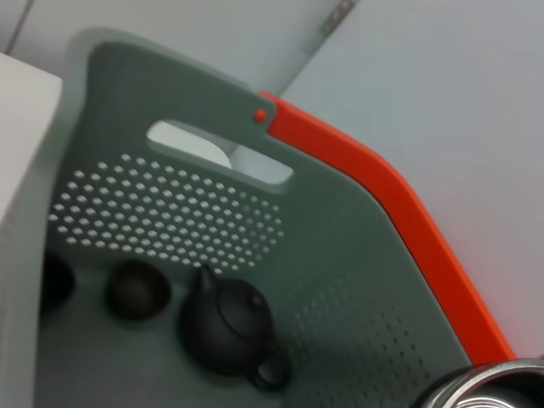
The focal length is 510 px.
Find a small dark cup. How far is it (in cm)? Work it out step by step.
Location: (138, 292)
Endpoints: (106, 290), (171, 290)
Span in the image = 171 − 106 = 65 px
True span ≈ 4.7 cm
Depth = focal length × true span ÷ span in the image = 510 × 4.7 ÷ 65 = 36.9 cm
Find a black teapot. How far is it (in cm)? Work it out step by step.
Location: (225, 318)
Endpoints: (223, 374), (257, 290)
Span in the image = √((257 − 223)² + (374 − 290)²) = 91 px
True span ≈ 6.7 cm
Depth = focal length × true span ÷ span in the image = 510 × 6.7 ÷ 91 = 37.5 cm
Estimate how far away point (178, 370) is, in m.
0.368
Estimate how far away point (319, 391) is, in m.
0.385
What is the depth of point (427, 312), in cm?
33.4
